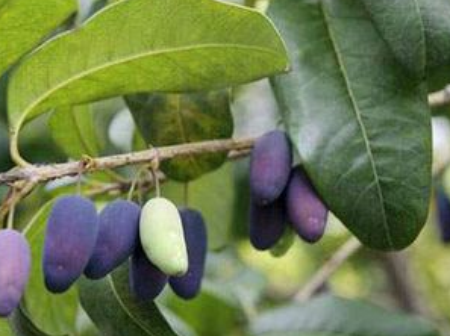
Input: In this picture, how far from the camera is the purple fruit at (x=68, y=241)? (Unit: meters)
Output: The estimated depth of the purple fruit at (x=68, y=241) from the camera is 0.391 meters.
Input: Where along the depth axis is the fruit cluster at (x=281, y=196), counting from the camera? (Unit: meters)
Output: The camera sees the fruit cluster at (x=281, y=196) at a depth of 0.436 meters.
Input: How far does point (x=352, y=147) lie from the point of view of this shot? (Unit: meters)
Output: In this image, the depth of point (x=352, y=147) is roughly 0.417 meters.
